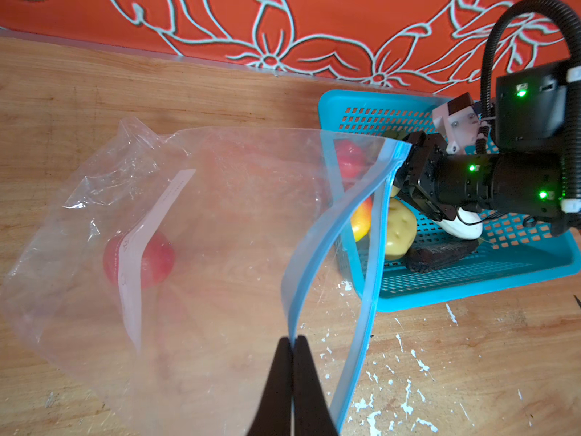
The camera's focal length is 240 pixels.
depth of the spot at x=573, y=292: 46 cm
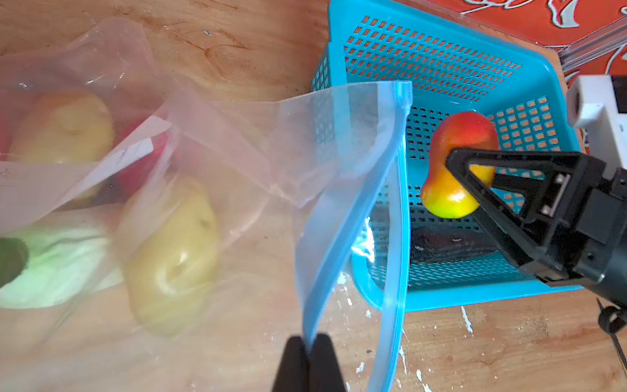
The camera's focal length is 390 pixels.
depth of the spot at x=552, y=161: 26 cm
